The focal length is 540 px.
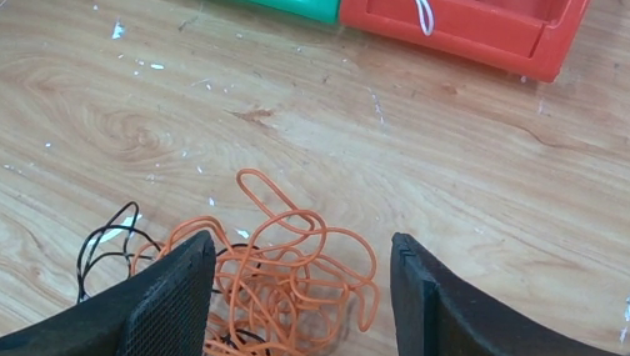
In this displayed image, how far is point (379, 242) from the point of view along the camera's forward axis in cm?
27.3

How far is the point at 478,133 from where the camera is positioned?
0.29 meters

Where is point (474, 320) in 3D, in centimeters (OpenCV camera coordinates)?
(2.5, 2.3, 8.5)

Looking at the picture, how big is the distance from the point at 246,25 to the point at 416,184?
0.490ft

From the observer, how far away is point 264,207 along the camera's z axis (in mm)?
287

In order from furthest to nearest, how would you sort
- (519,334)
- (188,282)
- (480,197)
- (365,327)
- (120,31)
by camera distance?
(120,31) → (480,197) → (365,327) → (188,282) → (519,334)

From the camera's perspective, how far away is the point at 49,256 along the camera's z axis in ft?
0.95

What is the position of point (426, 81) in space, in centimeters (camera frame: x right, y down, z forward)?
(6.5, -5.6, 31.0)

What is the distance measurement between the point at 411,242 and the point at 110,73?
26.4 cm

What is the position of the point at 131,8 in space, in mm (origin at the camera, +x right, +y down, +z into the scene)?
(-121, -112, 355)

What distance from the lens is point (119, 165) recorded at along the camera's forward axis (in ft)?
1.01

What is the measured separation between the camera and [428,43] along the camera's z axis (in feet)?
0.94

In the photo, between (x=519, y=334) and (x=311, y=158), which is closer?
(x=519, y=334)

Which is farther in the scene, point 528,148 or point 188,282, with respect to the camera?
point 528,148

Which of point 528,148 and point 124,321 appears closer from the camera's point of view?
point 124,321

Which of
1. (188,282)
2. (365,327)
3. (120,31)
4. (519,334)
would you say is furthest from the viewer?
(120,31)

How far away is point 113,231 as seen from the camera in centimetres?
29.1

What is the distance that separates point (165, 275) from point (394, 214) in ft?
0.61

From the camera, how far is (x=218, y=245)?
0.28 metres

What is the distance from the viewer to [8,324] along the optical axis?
0.905ft

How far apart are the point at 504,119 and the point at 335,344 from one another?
0.15m

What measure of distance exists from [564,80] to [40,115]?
31.0 centimetres

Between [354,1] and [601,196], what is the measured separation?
164 millimetres
